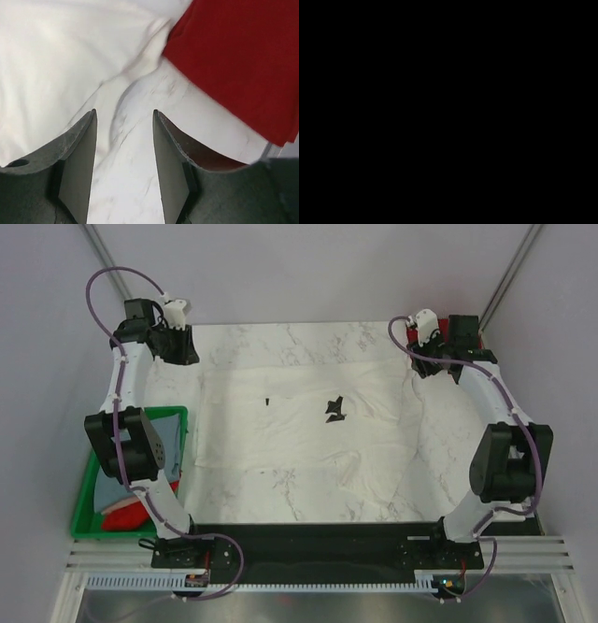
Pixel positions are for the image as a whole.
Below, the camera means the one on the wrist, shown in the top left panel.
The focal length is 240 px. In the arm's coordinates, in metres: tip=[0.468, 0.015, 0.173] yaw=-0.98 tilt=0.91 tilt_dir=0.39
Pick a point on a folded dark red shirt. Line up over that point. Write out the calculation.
Folded dark red shirt: pixel (245, 42)
Where the gripper would land: (94, 104)
Offset right in the picture: about 0.197 m
Offset up in the picture: about 0.080 m
Picture right, in the arm's axes = (cos(yaw), sin(yaw)) = (cos(-0.98), sin(-0.98)) = (0.557, -0.830)
Picture up, in the arm's axes = (-sin(yaw), cos(yaw)) = (0.830, 0.557)
Move = offset right * picture right + offset up * picture up = 0.197 * (0.557, -0.830) + 0.080 * (0.830, 0.557) = (0.176, -0.119) m
New position = tip + move = (0.468, 0.015) + (0.176, -0.119) = (0.644, -0.104) m
Distance to move = sqrt(0.176^2 + (-0.119)^2) = 0.212 m
Lined up before the move (within 0.02 m)? 0.212 >= 0.02, so no
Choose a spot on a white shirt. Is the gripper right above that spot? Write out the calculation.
White shirt: pixel (25, 48)
Where the gripper would land: (94, 104)
Offset right in the picture: about -0.083 m
Offset up in the picture: about 0.069 m
Picture right, in the arm's axes = (cos(yaw), sin(yaw)) = (cos(-0.98), sin(-0.98)) = (0.557, -0.830)
Picture up, in the arm's axes = (-sin(yaw), cos(yaw)) = (0.830, 0.557)
Move = offset right * picture right + offset up * picture up = -0.083 * (0.557, -0.830) + 0.069 * (0.830, 0.557) = (0.011, 0.107) m
New position = tip + move = (0.468, 0.015) + (0.011, 0.107) = (0.479, 0.122) m
Distance to move = sqrt(0.011^2 + 0.107^2) = 0.108 m
Lined up (within 0.02 m)? 0.108 >= 0.02, so no
